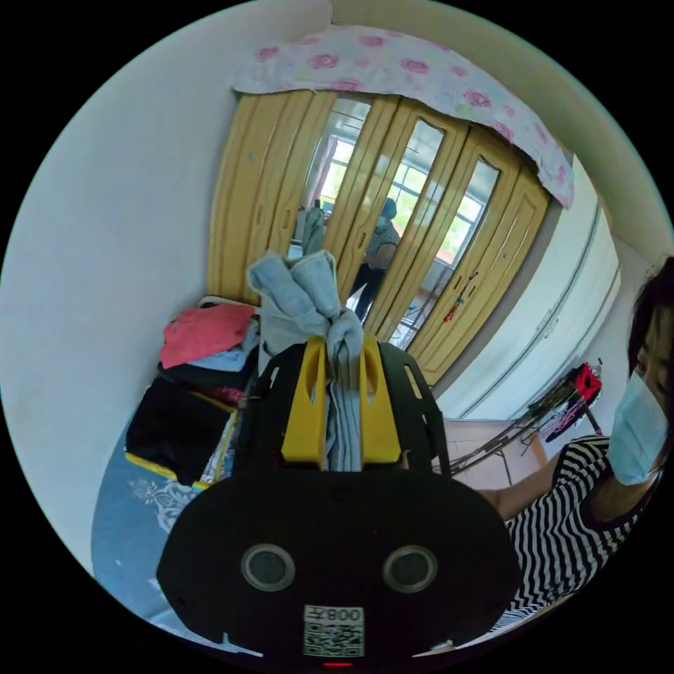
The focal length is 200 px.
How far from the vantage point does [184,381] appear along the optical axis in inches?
24.21
